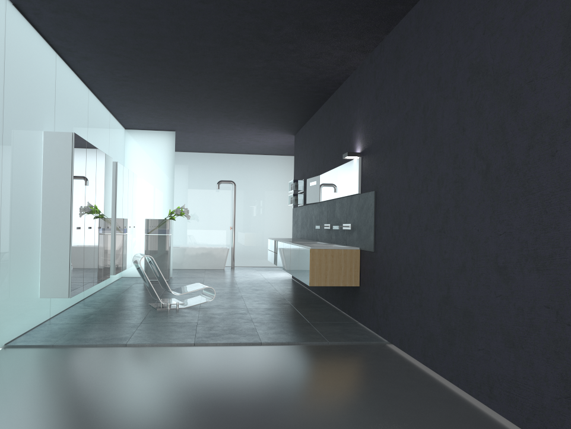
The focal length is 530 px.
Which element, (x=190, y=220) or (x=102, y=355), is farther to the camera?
(x=190, y=220)

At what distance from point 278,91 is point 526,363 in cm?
696

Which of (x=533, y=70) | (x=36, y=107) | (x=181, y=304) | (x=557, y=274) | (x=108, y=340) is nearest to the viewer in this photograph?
(x=557, y=274)

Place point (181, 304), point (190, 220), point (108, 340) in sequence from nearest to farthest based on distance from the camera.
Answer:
1. point (108, 340)
2. point (181, 304)
3. point (190, 220)

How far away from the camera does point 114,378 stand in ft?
15.3

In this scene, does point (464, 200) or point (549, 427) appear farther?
point (464, 200)

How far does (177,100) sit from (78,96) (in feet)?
6.71

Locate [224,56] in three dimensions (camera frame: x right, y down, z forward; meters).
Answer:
(-0.88, -2.26, 7.55)

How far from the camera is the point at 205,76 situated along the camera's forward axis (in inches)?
338

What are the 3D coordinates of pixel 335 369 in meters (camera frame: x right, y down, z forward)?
(0.48, 1.51, 5.11)

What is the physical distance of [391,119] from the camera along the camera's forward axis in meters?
6.41

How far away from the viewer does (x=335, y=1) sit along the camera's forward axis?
18.6ft

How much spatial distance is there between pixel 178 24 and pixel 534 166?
4.57 m

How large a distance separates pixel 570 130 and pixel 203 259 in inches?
545

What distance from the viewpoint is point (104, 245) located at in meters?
9.16

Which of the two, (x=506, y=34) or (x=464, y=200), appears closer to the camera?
(x=506, y=34)

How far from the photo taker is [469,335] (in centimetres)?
437

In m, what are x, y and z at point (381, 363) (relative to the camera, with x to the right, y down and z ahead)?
(0.99, 1.53, 5.40)

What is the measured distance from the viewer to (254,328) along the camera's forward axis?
23.0ft

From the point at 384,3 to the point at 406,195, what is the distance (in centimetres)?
208

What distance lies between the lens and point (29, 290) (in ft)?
21.5

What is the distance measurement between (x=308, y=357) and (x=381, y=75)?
369 cm

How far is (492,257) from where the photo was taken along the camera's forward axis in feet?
13.2
